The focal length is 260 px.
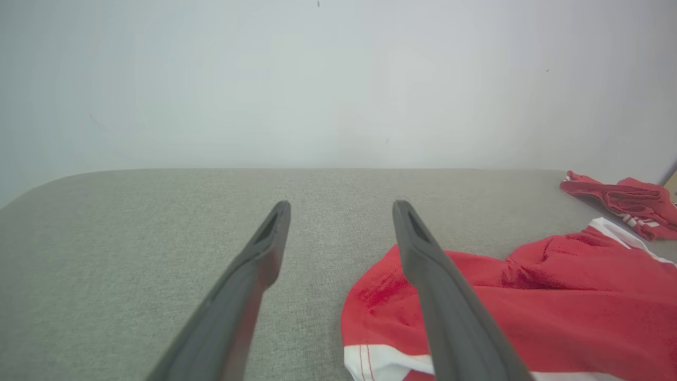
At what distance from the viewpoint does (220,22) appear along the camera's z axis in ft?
1.396

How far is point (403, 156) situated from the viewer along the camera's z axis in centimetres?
64.4

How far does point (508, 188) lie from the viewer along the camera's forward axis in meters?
0.445

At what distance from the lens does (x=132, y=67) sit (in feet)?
1.407

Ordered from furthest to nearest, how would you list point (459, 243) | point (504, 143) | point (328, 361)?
1. point (504, 143)
2. point (459, 243)
3. point (328, 361)

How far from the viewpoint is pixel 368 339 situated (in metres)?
0.171

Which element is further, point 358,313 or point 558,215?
point 558,215

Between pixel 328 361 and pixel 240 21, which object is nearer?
pixel 328 361

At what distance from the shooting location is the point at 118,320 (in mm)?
185

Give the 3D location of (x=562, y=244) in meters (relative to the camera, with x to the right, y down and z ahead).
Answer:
(0.242, 0.047, 0.267)

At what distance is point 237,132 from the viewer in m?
0.526

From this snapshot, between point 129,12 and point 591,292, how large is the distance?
2.289 feet

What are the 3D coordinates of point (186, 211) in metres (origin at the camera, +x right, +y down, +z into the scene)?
(-0.176, 0.012, 0.292)

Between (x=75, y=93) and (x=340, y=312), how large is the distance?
592 mm

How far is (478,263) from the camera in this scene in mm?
228

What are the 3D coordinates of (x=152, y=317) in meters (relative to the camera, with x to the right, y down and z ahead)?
(-0.143, 0.089, 0.190)

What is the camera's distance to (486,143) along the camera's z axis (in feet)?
2.217

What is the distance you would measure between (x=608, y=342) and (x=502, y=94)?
0.604 metres

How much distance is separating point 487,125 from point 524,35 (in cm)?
20.4

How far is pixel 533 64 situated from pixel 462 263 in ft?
2.079

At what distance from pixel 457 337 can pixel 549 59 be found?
2.631 feet

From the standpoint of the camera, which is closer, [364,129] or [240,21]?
[240,21]

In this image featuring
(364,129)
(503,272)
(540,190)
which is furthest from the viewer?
(364,129)
